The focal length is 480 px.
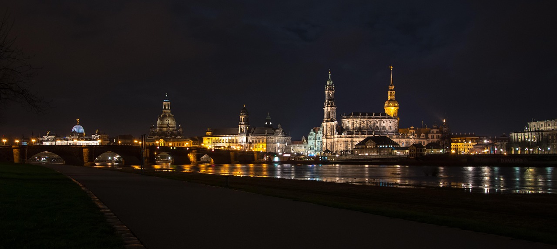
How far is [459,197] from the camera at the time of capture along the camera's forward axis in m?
29.2

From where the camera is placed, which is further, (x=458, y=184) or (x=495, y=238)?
(x=458, y=184)

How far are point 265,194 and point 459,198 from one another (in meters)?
12.2

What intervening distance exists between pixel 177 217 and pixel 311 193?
16.5 meters

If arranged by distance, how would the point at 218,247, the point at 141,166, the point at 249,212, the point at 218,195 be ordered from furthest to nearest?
the point at 141,166 → the point at 218,195 → the point at 249,212 → the point at 218,247

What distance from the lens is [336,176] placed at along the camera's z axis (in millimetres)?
65500

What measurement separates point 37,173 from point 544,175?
63158mm

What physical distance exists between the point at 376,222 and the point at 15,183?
61.9 feet

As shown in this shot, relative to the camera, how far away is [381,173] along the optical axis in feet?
245

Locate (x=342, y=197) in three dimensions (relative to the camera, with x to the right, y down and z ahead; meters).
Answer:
(3.57, 4.09, 26.62)

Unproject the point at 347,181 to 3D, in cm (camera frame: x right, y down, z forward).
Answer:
(749, 615, 5172)

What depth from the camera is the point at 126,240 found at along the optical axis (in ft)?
34.2

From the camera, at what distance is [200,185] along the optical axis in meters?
30.7

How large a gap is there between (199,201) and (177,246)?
982cm

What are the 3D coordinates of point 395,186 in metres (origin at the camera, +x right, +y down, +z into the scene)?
(9.93, 5.29, 40.44)

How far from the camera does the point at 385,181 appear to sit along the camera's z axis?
172 feet

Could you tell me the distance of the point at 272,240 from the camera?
11.0 m

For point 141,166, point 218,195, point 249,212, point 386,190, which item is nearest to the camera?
point 249,212

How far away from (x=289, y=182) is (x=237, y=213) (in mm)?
29198

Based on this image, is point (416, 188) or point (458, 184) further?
point (458, 184)

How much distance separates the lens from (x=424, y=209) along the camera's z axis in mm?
20891

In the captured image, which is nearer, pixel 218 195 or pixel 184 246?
pixel 184 246

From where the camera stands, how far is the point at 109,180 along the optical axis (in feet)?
117
